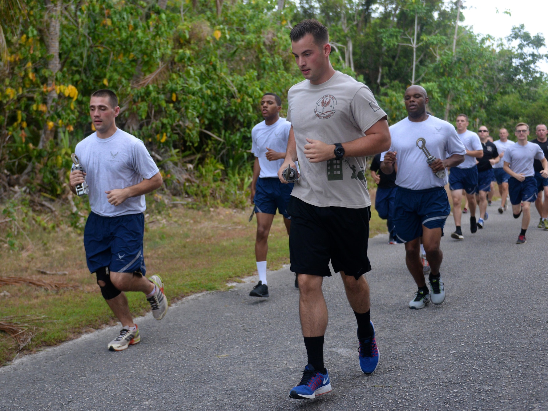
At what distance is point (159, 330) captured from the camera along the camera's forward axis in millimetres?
5518

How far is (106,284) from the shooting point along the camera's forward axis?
4939mm

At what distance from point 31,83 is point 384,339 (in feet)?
29.7

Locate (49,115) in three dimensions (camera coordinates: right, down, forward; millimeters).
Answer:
(-4242, -1694, 10853)

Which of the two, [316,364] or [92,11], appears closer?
[316,364]

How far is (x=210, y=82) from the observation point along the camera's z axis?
12936 mm

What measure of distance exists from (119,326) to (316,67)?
3370mm

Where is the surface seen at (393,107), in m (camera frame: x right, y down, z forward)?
(4.91, -4.00, 23.67)

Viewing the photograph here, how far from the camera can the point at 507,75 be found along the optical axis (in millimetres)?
36473

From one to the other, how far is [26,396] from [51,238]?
6.56 meters

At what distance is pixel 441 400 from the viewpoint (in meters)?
3.53

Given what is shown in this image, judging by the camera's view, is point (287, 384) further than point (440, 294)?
No

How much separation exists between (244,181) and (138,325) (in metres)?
9.86

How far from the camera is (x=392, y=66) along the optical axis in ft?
104

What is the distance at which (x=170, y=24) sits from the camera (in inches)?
461

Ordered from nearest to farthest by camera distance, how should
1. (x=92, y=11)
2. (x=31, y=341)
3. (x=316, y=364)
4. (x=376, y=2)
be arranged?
1. (x=316, y=364)
2. (x=31, y=341)
3. (x=92, y=11)
4. (x=376, y=2)

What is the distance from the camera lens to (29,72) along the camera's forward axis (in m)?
10.6

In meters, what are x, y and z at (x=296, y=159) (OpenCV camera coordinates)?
(0.15, -0.32, 4.03)

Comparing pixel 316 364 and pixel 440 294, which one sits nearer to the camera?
pixel 316 364

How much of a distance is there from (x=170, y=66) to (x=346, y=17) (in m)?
20.5

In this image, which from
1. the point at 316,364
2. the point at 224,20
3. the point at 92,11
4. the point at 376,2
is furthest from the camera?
the point at 376,2

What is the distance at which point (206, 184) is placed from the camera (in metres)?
14.7

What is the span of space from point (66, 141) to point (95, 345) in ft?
22.2
